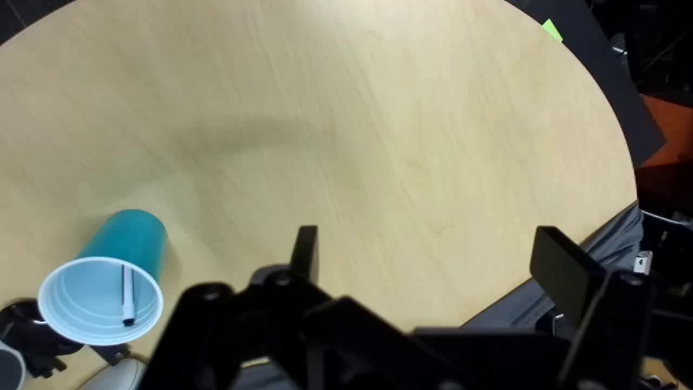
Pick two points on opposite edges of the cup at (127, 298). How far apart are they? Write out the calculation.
Real size ≈ 9.3 cm
Edge pixels: (82, 250), (153, 325)
Size in pixels = √((153 - 82)² + (325 - 250)²) = 103 px
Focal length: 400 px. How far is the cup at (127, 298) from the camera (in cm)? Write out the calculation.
Depth = focal length · real size / size in pixels = 400 · 9.3 / 103 = 36.1 cm
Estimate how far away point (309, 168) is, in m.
0.469
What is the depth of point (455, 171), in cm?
52.0
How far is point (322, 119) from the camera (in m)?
0.447
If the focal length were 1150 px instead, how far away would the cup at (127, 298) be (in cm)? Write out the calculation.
Depth = focal length · real size / size in pixels = 1150 · 9.3 / 103 = 103.8 cm
